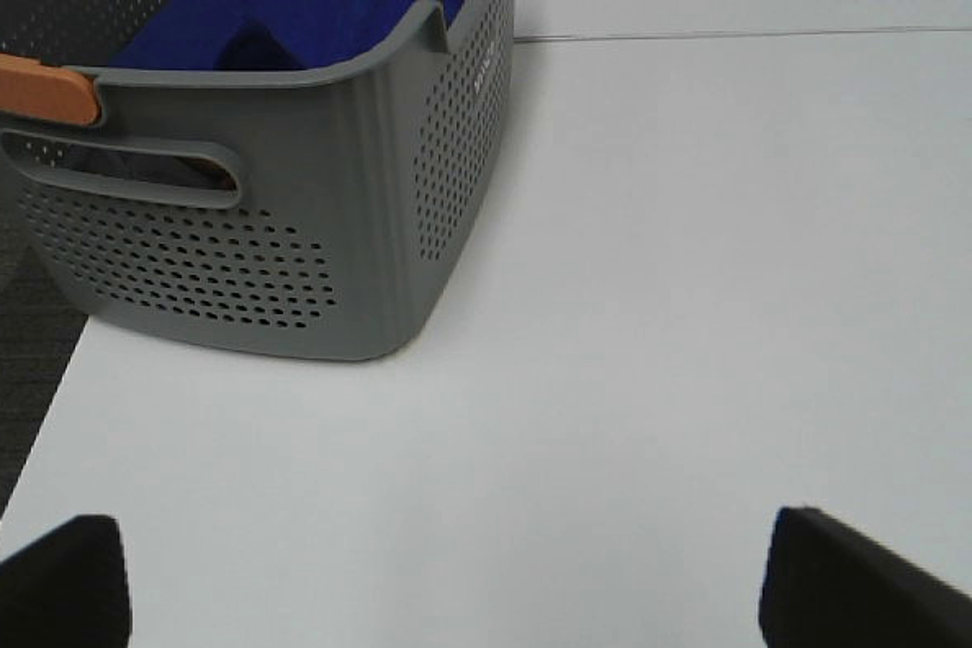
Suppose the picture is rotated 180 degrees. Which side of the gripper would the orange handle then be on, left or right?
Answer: right
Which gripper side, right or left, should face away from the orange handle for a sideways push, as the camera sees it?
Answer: right
